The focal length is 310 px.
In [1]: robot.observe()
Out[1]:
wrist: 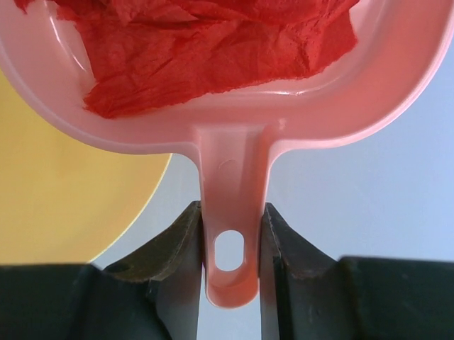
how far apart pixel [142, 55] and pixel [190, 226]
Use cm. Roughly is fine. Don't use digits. six centimetres
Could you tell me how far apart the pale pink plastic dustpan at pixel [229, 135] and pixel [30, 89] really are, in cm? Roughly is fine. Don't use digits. six centimetres
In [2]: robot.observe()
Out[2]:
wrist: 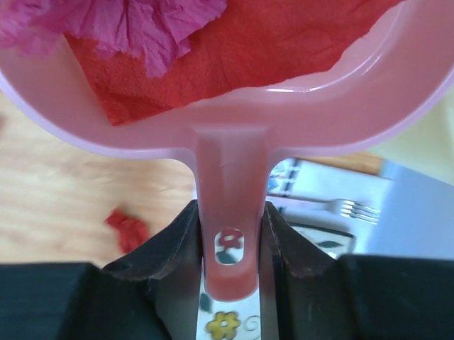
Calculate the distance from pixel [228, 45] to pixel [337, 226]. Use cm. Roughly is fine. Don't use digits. forty centimetres
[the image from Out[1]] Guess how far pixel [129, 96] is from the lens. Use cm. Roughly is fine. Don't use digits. eleven centimetres
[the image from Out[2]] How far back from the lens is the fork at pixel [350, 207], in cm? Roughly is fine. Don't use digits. forty-four centimetres
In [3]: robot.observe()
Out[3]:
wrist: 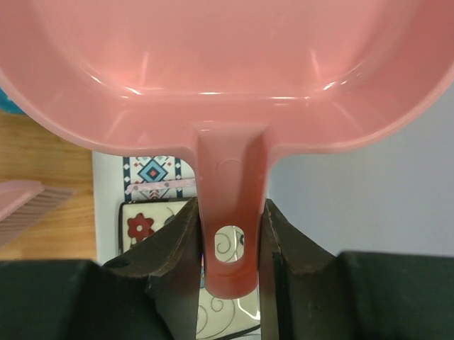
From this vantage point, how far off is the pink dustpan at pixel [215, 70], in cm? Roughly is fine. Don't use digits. eleven centimetres
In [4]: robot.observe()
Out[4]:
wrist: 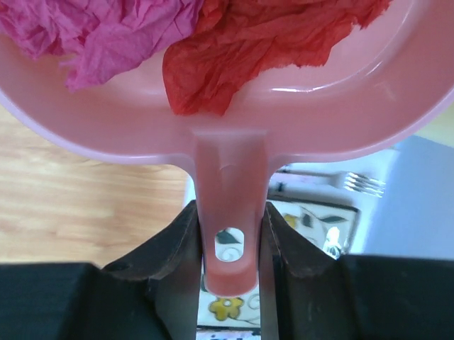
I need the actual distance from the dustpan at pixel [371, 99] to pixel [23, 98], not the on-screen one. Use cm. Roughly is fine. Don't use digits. eleven centimetres
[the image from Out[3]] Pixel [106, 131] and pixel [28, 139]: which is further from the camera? pixel [28, 139]
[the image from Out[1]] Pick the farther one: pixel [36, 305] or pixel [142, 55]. pixel [142, 55]
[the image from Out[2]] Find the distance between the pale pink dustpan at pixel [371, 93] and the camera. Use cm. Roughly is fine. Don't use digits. eleven centimetres
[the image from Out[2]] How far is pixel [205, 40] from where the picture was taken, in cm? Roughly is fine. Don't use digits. ten centimetres
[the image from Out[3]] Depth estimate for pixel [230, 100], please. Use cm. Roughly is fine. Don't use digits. twelve centimetres
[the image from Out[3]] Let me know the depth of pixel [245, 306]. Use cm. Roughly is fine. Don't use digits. forty-eight centimetres
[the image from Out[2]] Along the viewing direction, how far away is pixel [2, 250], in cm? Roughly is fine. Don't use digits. thirty-seven centimetres
